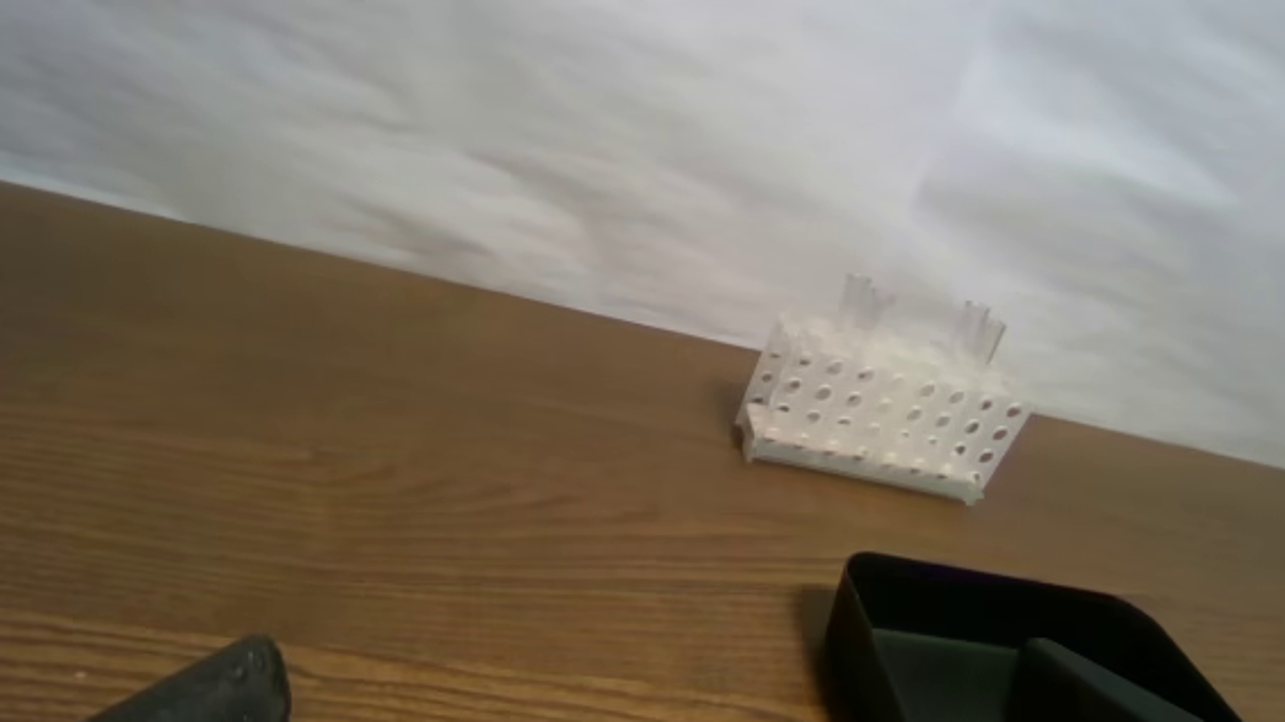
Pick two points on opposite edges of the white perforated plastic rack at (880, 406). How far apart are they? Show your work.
True size ≈ 19.1 cm
Edges: (761, 360), (1029, 413)
Size in pixels = √((1029 − 761)² + (413 − 360)²) = 273 px
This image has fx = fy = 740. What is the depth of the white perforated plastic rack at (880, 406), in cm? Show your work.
Depth = focal length × true size ÷ size in pixels = 740 × 19.1 ÷ 273 = 51.8 cm
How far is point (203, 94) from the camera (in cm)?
52.6
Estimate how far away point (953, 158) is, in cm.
58.9
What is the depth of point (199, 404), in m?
0.40
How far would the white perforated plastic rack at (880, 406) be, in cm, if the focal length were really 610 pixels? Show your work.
Depth = focal length × true size ÷ size in pixels = 610 × 19.1 ÷ 273 = 42.7 cm
